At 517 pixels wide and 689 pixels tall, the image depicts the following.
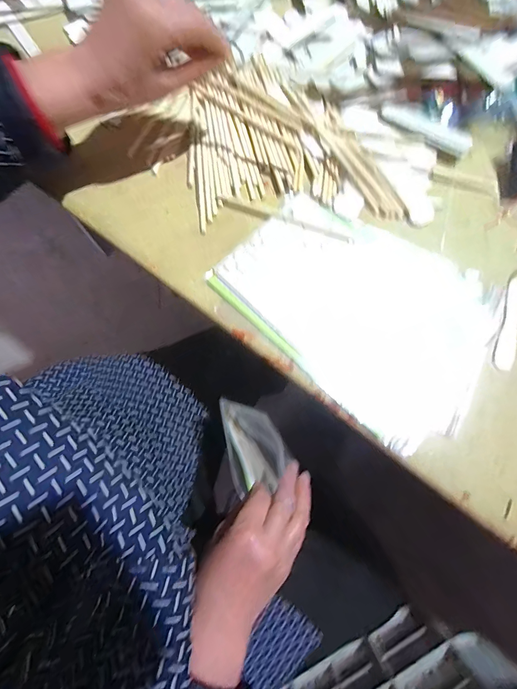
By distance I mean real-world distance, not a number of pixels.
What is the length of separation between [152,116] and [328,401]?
0.368m

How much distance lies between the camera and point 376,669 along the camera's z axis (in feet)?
1.570

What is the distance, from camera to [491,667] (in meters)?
0.416

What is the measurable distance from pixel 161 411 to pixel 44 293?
2.834ft

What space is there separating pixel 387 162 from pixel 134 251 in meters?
0.285

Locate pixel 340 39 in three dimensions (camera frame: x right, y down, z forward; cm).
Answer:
(9.9, -36.9, 38.8)

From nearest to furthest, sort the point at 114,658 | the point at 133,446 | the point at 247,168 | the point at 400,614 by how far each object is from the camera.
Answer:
1. the point at 114,658
2. the point at 247,168
3. the point at 133,446
4. the point at 400,614

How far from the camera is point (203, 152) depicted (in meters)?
0.357

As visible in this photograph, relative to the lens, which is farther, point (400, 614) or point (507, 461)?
point (400, 614)

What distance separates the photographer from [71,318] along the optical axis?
3.534 feet

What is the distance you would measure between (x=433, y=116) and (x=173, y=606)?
50.5cm

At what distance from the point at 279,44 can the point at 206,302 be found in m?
0.347

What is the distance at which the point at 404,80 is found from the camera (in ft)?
1.180

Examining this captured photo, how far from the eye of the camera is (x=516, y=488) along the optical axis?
0.962ft

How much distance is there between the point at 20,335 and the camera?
1.051m

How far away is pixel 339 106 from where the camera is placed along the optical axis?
0.367 m

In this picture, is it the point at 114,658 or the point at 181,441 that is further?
the point at 181,441

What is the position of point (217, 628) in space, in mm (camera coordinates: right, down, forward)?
(-35, 236, 295)

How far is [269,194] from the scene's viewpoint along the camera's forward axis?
351 millimetres

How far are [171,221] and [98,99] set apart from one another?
0.374 ft

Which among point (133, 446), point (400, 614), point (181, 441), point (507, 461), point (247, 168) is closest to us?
point (507, 461)

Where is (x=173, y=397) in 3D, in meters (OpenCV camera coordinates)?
(-0.118, 0.070, 0.467)
